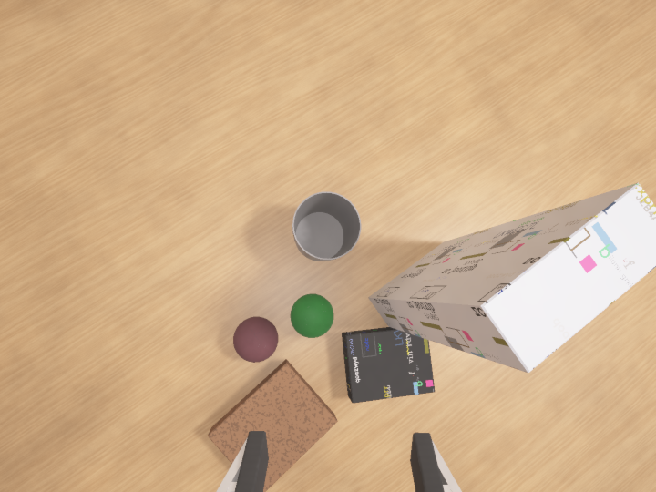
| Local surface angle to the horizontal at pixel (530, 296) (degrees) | 0 |
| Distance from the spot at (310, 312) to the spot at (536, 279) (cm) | 21.1 |
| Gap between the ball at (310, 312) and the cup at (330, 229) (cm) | 3.0 |
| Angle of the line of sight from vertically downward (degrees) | 9 |
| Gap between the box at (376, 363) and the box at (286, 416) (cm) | 2.0 |
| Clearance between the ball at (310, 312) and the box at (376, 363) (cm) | 1.5 |
